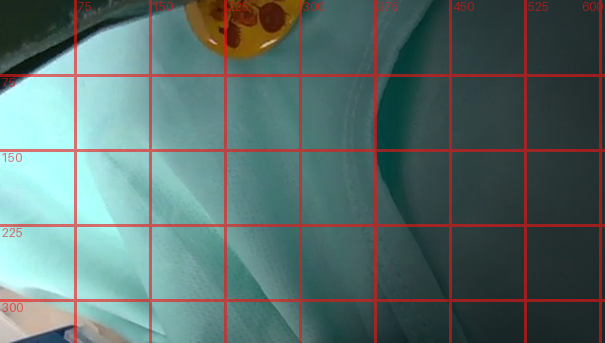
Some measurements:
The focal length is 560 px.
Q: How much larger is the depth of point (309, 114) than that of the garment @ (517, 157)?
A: approx. 1.3 inches
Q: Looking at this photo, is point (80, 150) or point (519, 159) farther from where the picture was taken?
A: point (80, 150)
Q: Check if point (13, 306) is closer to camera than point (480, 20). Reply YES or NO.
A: NO
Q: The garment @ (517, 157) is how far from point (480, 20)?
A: approx. 1.3 inches
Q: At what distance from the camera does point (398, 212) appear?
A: approx. 5.5 inches
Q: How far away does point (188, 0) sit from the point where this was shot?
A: approx. 6.5 inches
